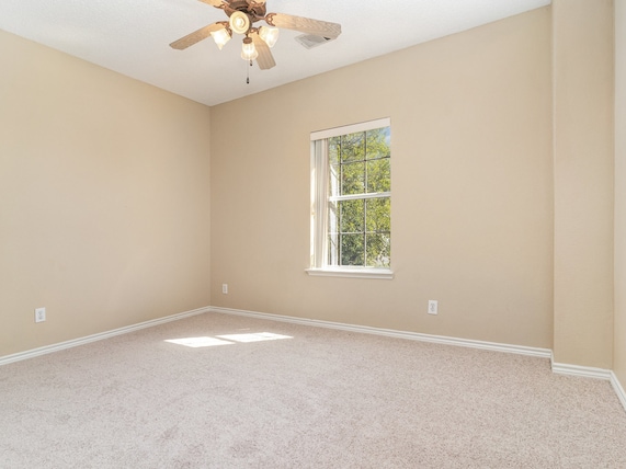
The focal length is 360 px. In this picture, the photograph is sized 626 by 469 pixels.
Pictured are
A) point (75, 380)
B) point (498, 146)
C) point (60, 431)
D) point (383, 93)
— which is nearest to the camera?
point (60, 431)

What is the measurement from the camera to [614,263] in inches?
89.9

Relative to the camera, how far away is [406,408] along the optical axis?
6.60 feet

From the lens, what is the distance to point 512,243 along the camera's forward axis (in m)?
2.88

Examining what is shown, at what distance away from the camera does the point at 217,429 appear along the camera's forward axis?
70.9 inches

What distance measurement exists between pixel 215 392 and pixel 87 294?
76.8 inches

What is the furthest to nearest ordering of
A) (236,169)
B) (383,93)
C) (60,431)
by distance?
(236,169) → (383,93) → (60,431)

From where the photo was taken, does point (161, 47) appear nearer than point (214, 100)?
Yes

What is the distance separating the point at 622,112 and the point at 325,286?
2.70 m

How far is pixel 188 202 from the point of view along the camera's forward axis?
4422 millimetres

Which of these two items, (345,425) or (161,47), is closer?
(345,425)

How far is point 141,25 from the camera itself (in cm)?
285

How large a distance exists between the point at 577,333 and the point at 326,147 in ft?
8.83

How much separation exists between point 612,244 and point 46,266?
425 cm

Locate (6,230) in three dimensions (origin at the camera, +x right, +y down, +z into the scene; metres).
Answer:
(-2.40, -0.03, 2.83)

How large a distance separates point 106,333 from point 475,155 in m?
3.75

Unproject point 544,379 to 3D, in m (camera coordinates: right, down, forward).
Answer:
(1.51, 0.95, 2.38)

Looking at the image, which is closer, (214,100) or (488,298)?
(488,298)

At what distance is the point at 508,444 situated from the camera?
5.44 feet

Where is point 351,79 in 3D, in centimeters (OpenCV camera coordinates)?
(38, -156, 365)

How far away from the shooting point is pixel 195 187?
14.8 ft

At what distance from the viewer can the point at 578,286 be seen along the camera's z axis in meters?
2.42

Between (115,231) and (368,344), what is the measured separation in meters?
2.70
